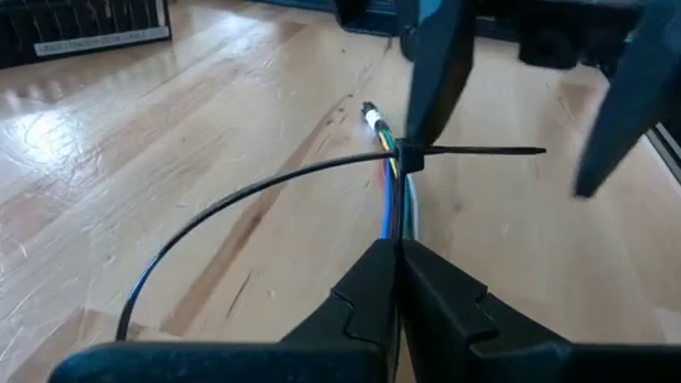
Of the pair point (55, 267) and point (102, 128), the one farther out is point (102, 128).
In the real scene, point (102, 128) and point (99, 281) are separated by 13.0 cm, point to point.
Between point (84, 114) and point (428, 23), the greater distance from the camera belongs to point (84, 114).
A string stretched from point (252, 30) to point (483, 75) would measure 24.1 cm.
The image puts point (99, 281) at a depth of 16.2 cm.
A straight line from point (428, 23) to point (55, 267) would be 16.6 cm long.
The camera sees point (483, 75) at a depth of 38.0 cm.
